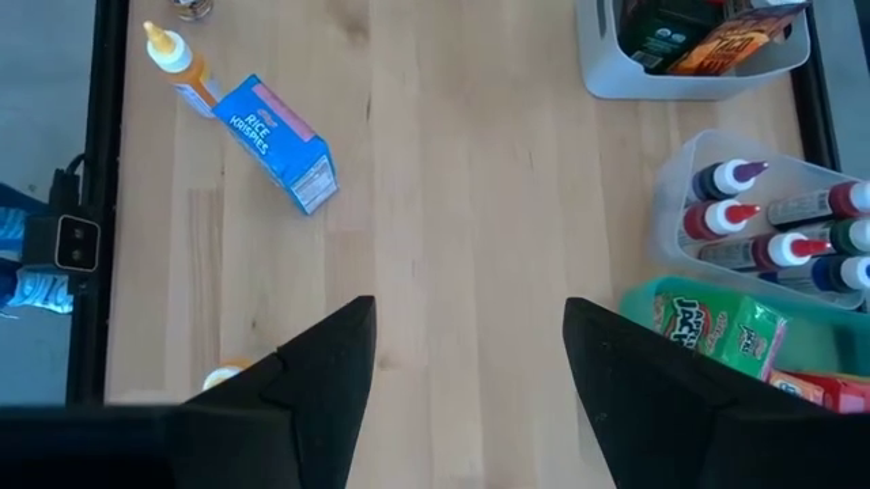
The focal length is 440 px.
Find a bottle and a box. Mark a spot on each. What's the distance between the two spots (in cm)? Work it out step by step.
Bottle: at (180, 61), depth ≈ 33.8 cm
Box: at (288, 148), depth ≈ 30.2 cm
Offset in the image plane ≈ 12.2 cm
Depth offset = 33.8 - 30.2 = 3.6 cm
Total distance = √(offset in the image plane² + depth offset²) = √(12.2² + 3.6²) = 12.7 cm
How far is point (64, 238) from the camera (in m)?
0.35
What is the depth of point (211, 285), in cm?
40.3
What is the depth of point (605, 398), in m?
0.09
